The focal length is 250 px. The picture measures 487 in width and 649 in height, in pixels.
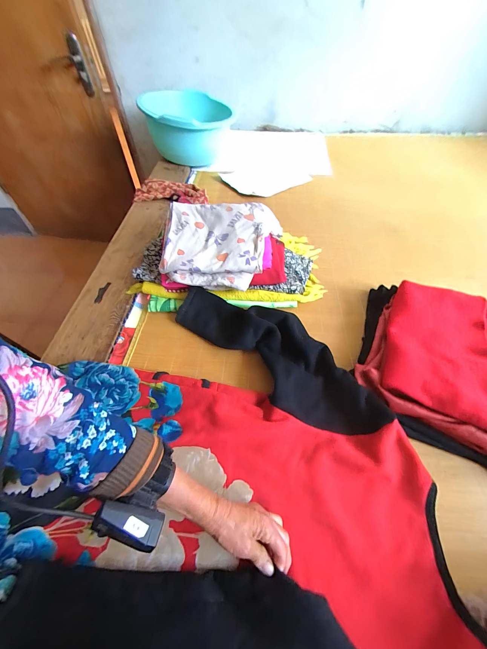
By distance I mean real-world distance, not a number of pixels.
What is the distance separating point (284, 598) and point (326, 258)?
70.7cm

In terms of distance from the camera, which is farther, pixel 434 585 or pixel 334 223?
pixel 334 223

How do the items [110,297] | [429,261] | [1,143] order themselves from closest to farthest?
[110,297] < [429,261] < [1,143]

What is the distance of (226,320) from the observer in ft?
1.85

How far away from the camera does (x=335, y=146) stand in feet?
3.68

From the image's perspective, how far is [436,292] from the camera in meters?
0.55

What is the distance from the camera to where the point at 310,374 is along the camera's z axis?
1.617 ft

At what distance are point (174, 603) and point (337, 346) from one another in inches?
19.31

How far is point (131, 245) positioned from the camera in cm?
72.7

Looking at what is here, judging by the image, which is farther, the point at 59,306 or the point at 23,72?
the point at 59,306

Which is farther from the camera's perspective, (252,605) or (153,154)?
(153,154)

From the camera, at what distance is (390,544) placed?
359 millimetres

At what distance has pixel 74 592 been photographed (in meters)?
0.31

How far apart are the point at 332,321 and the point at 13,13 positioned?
1547 millimetres

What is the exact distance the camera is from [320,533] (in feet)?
1.21

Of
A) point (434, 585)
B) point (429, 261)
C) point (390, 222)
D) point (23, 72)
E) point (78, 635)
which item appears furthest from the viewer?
point (23, 72)

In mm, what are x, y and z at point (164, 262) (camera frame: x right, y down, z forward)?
(-174, -136, 552)

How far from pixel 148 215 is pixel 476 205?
3.587 ft

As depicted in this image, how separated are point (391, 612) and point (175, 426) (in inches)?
14.80

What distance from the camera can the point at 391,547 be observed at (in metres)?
0.36

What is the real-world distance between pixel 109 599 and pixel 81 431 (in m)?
0.23

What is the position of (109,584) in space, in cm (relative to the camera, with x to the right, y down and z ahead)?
(-16.7, 32.5, 31.5)

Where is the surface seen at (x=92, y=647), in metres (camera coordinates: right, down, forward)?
(-0.163, 0.351, 0.274)
